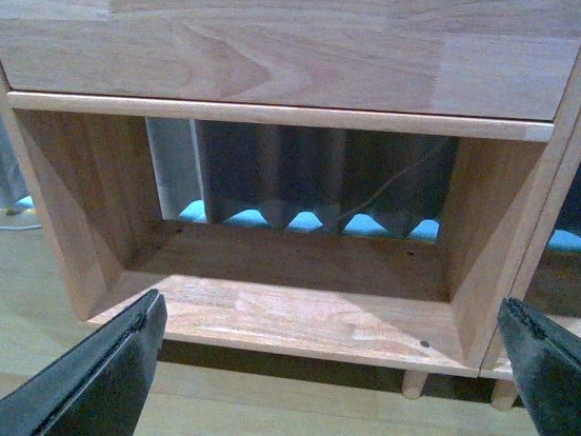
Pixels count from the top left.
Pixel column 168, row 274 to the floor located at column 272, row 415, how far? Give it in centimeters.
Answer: My estimate is 28.3 centimeters.
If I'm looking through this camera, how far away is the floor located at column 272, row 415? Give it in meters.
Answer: Around 0.647 meters.
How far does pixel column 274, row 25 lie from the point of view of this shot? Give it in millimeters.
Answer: Somewhere near 369 millimeters.
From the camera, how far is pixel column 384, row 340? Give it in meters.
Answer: That's 0.589 meters.
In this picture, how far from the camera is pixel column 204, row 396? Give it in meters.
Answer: 0.673 meters from the camera.
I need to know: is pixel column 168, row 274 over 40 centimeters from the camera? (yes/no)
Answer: Yes.
